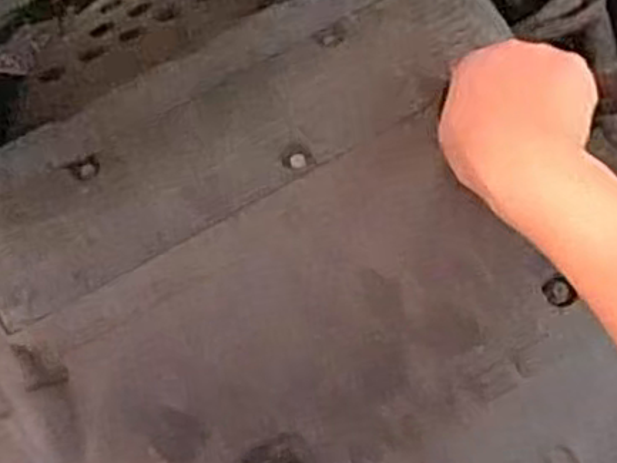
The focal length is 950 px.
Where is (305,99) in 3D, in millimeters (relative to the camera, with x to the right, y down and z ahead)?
(-3, -87, 657)

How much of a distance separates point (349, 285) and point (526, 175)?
0.133m

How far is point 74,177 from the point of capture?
25.44 inches

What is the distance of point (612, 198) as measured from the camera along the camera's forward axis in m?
0.489

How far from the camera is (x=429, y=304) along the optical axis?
23.42 inches

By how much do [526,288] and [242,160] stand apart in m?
0.203

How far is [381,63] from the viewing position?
66.3 cm

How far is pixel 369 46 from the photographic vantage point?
2.205 ft

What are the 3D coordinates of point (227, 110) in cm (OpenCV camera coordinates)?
(-5.6, -8.1, 66.0)

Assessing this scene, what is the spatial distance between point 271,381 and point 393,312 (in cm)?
8.9

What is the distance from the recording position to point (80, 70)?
852mm

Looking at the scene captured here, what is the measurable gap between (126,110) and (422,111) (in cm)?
20.4

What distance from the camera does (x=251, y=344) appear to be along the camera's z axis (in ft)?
1.913

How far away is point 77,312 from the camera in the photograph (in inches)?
23.55

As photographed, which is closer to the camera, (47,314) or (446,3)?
(47,314)

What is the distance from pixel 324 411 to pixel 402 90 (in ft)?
0.733

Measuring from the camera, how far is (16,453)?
561 millimetres

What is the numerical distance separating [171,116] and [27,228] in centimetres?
12.5

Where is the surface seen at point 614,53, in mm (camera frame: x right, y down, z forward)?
(212, -121, 684)
